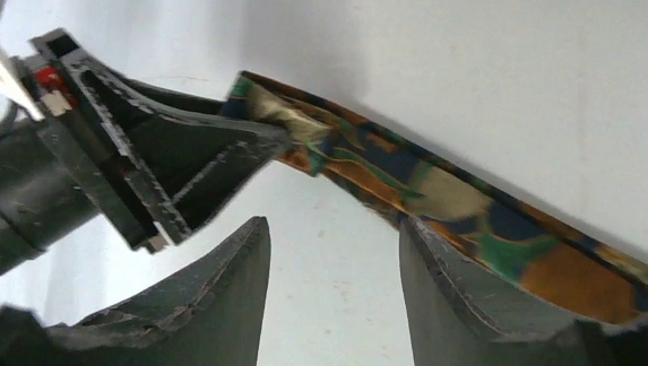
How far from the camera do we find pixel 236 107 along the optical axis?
0.274 metres

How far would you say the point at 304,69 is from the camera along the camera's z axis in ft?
1.075

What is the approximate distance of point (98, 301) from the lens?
450mm

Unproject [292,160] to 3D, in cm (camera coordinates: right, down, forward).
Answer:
(-1.9, -1.4, 29.8)

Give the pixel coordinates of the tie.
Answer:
[484,232]

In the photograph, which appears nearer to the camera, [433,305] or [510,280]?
[433,305]

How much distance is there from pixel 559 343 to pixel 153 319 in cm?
5.9

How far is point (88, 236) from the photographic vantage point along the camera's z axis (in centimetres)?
46.2

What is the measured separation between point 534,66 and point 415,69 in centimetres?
6.6

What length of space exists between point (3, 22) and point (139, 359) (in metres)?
0.650

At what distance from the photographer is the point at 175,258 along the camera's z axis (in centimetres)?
39.5

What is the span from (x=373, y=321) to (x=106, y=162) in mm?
176

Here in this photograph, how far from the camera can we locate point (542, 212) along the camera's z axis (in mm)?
241

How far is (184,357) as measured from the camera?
2.80 inches

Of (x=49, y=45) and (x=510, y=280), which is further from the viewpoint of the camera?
(x=510, y=280)

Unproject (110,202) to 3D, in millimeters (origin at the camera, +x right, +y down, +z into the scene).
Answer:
(-95, 9, 218)

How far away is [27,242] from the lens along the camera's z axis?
0.218 metres

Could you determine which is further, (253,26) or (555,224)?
(253,26)
